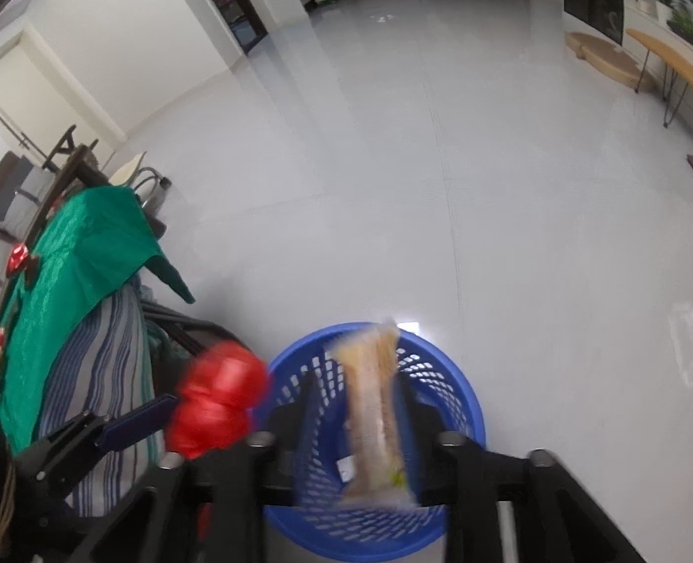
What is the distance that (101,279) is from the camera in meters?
0.22

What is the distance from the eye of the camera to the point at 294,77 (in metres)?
1.36

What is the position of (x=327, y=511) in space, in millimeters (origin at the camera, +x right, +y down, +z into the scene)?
(-23, 262, 278)

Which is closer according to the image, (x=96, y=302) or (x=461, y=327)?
(x=96, y=302)

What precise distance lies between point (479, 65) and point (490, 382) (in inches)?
49.22

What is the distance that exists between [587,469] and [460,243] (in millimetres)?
530

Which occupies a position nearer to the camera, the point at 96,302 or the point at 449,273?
the point at 96,302

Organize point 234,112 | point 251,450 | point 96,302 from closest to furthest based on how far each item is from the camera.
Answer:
point 251,450
point 96,302
point 234,112

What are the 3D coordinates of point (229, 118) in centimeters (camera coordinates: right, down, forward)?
(-59.9, -84.3, 133.3)

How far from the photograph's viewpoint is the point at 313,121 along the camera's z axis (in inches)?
40.82

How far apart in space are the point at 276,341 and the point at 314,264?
196 millimetres

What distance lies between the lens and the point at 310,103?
1.13 meters

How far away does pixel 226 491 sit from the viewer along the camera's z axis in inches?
2.15

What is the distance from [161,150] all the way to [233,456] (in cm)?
200.2

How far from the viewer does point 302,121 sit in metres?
1.06

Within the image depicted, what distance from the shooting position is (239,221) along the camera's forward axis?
2.877ft

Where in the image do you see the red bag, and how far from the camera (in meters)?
[217,401], 0.155 meters

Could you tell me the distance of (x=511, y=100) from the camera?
2.646 ft

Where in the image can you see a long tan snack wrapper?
(376,421)
